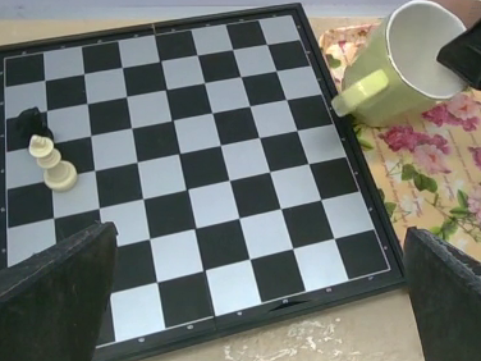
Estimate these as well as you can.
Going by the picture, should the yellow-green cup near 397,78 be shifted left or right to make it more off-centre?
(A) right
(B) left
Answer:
A
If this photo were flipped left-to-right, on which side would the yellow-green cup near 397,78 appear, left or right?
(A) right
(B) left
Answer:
B
